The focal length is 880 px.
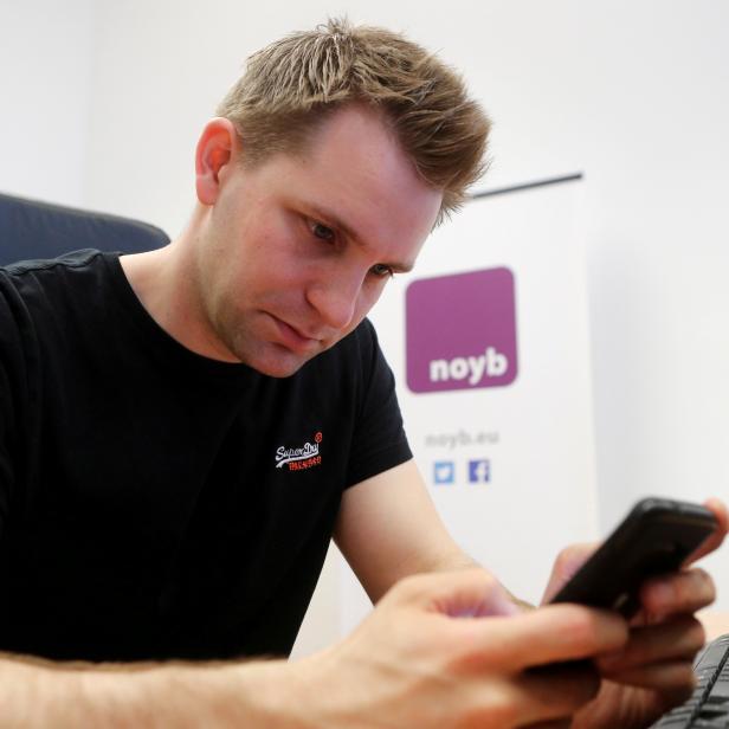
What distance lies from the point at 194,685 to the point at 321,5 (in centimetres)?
282

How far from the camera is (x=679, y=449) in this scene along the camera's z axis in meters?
2.08

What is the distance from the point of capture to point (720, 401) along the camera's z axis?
2.06m

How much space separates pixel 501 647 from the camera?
42 centimetres

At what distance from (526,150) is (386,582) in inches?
64.4

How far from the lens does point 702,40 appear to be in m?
2.23

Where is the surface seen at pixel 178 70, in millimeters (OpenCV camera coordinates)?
(-682, -1076, 3219)

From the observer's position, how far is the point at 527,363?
2158mm

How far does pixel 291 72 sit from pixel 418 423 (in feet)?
4.58

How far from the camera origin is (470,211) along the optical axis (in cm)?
232

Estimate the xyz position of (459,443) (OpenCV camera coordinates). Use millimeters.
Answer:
(241, 199, 2225)

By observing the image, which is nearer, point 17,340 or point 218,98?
point 17,340

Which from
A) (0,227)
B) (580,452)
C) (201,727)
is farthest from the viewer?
(580,452)

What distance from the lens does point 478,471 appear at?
7.16ft

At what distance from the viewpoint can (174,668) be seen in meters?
0.49

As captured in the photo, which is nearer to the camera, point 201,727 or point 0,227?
point 201,727

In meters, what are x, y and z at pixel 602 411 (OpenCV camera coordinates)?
(0.59, 0.12, 2.18)

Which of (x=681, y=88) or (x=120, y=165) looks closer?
(x=681, y=88)

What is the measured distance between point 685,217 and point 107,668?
6.50 ft

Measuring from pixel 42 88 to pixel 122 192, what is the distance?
1.54 feet

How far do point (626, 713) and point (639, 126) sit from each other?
193cm

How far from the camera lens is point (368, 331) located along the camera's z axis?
1.28m

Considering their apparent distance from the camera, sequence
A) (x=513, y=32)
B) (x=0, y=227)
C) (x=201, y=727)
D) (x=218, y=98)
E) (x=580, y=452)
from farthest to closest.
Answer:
(x=218, y=98), (x=513, y=32), (x=580, y=452), (x=0, y=227), (x=201, y=727)
